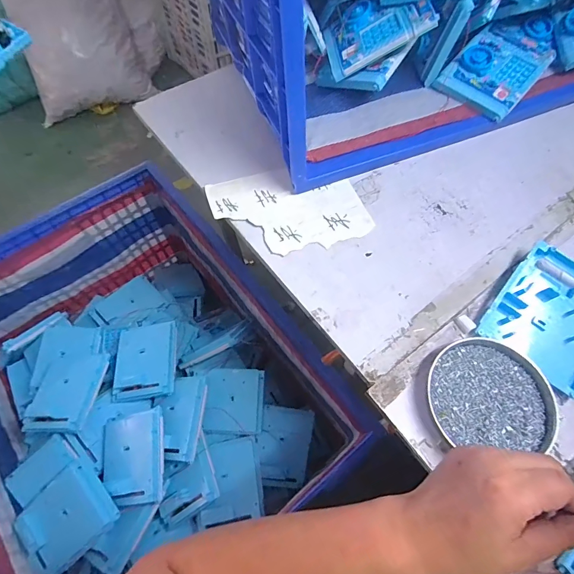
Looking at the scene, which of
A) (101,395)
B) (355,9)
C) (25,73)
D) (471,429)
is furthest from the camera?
(25,73)

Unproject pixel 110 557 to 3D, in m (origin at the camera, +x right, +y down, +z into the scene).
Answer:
(-0.307, 0.471, 0.659)

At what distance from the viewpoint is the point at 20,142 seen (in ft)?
5.44

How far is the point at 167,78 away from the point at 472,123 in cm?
157.5

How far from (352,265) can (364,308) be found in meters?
0.07

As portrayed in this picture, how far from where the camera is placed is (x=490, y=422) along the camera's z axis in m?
0.39

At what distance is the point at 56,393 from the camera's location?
2.540 ft

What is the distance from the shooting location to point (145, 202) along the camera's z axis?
99.4 centimetres

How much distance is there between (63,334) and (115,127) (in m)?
0.91

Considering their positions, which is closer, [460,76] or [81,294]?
[460,76]

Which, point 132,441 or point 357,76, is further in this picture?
point 132,441

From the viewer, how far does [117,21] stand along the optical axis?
1486mm

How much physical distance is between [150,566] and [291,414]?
22.00 inches

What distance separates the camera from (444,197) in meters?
0.54

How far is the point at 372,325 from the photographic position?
447 millimetres

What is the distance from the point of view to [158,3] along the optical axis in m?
1.68

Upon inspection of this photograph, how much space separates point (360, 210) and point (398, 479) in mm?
411

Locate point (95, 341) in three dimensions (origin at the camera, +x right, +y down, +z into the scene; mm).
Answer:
(-446, 127, 882)

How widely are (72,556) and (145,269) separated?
730 mm

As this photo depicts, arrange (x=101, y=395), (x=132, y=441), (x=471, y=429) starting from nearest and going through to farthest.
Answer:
(x=471, y=429)
(x=132, y=441)
(x=101, y=395)

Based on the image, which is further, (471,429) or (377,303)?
(377,303)

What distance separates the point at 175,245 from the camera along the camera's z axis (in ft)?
3.94

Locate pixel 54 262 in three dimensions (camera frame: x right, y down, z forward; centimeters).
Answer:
(-57.4, -6.1, 94.1)
